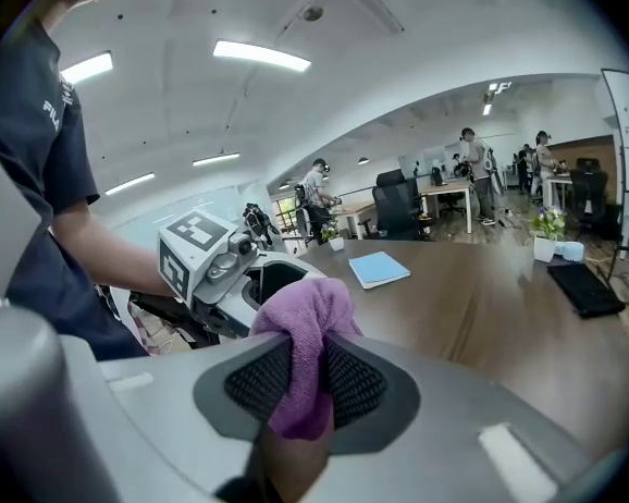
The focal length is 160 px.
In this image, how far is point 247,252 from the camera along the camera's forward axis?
0.186m

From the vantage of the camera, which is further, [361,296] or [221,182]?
[221,182]

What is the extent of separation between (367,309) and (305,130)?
4.185 meters

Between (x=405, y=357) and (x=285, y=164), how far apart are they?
5076mm

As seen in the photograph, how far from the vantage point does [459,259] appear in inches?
16.57

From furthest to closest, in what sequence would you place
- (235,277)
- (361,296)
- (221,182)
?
(221,182) → (361,296) → (235,277)

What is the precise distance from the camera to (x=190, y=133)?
2.873 meters

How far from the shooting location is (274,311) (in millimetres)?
108

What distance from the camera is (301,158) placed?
3824 millimetres

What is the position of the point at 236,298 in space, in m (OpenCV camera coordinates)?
(-0.075, 0.046, 0.146)

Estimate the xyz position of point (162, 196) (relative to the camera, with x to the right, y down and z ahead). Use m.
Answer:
(-4.300, -1.565, 3.525)

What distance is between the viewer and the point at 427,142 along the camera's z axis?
10.818 feet

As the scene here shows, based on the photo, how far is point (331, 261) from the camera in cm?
73.3

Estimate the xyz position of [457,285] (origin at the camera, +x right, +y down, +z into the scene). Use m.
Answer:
(0.355, 0.085, 0.331)

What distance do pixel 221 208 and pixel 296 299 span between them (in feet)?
18.266

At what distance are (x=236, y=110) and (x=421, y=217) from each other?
434.1 cm

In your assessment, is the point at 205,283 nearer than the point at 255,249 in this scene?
Yes

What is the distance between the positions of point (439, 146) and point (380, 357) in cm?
516.1

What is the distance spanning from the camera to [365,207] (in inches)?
92.55

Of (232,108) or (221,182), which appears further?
(221,182)

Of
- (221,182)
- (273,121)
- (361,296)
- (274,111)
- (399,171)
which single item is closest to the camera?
(361,296)

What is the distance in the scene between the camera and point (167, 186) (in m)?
3.571

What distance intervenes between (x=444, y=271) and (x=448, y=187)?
2772 millimetres
